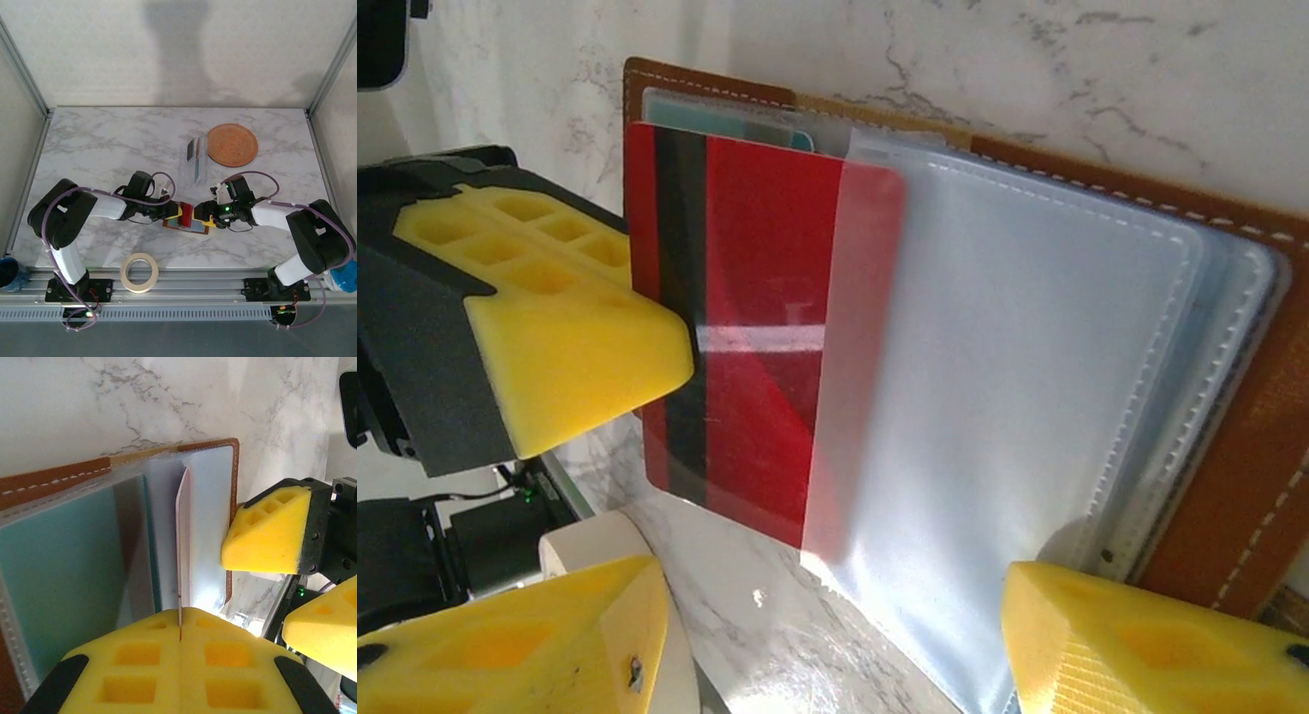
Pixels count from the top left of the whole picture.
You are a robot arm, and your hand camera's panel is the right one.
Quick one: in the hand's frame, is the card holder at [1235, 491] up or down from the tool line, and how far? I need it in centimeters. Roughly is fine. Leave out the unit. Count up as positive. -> 3
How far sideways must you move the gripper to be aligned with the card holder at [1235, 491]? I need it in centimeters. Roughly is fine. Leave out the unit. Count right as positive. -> 5
